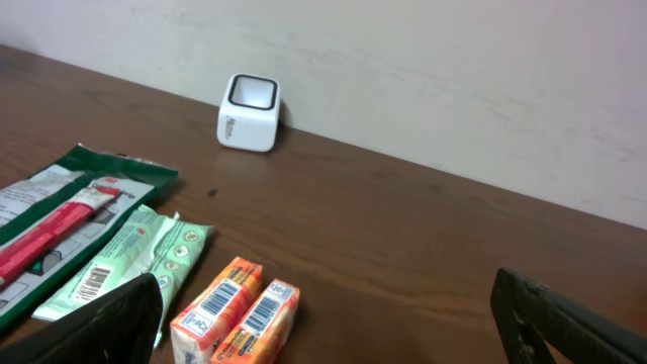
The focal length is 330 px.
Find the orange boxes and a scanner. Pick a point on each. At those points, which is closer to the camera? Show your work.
Orange boxes: pixel (235, 309), depth ≈ 21.8 cm
Scanner: pixel (249, 111), depth ≈ 49.0 cm
Depths: 21.8 < 49.0
Closer to the camera: orange boxes
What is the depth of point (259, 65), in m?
0.592
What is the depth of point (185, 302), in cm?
27.1
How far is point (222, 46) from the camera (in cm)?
59.0
